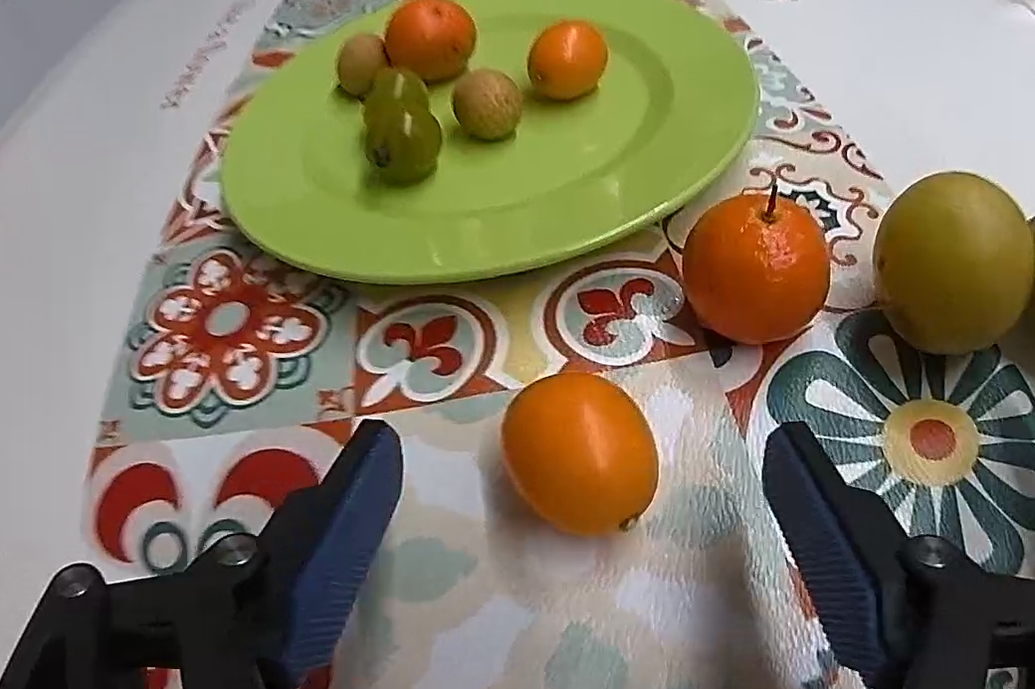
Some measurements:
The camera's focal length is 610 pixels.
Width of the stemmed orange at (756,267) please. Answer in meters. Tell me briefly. 0.040 meters wide.
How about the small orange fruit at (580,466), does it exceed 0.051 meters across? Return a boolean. false
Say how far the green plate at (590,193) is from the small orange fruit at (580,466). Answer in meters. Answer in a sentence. The distance is about 0.097 meters.
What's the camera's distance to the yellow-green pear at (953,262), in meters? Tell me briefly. Approximately 0.132 meters.
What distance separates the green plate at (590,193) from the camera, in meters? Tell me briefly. Looks like 0.191 meters.
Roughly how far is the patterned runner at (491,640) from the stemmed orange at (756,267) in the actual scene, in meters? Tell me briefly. Close to 0.108 meters.
